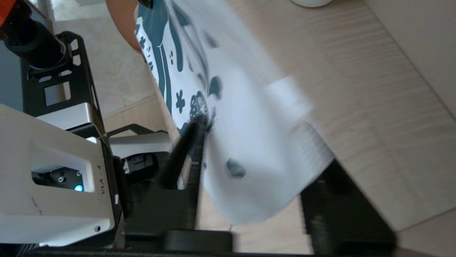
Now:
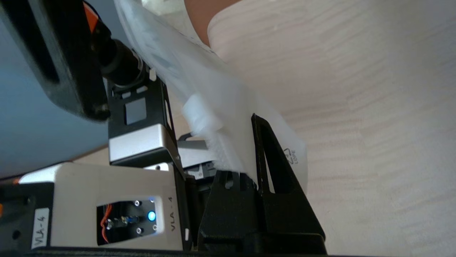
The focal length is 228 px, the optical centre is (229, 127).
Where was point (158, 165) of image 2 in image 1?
[85, 140]
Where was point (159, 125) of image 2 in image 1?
[85, 104]
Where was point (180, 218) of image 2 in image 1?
[109, 185]
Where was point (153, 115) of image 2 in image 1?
[79, 96]
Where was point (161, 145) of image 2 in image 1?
[89, 121]
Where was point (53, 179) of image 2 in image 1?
out of view
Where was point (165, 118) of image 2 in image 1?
[92, 100]
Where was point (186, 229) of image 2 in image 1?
[116, 195]
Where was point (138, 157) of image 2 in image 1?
hidden
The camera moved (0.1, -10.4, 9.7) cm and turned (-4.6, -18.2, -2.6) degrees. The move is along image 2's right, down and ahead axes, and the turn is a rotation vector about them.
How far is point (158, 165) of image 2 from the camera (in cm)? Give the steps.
In image 1: (85, 140)
Lens distortion: small
Without the rotation = (85, 140) rotated by (4.6, 18.2, 2.6) degrees = (172, 117)
Disparity in y = 117 − 165 = -48 px
Pixels from centre = 117 − 127 = -10 px
Depth = (focal length × move down − pixels from centre × move ahead) / disparity = (228 × (-10.4) − (-10) × 9.7) / (-48) = (-2371.2 − (-97)) / (-48) = -2274.2 / (-48) = 47.4 cm
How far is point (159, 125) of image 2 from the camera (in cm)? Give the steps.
In image 1: (85, 104)
Lens distortion: small
Without the rotation = (85, 104) rotated by (4.6, 18.2, 2.6) degrees = (172, 85)
Disparity in y = 85 − 125 = -40 px
Pixels from centre = 85 − 127 = -42 px
Depth = (focal length × move down − pixels from centre × move ahead) / disparity = (228 × (-10.4) − (-42) × 9.7) / (-40) = (-2371.2 − (-407.4)) / (-40) = -1963.8 / (-40) = 49.1 cm
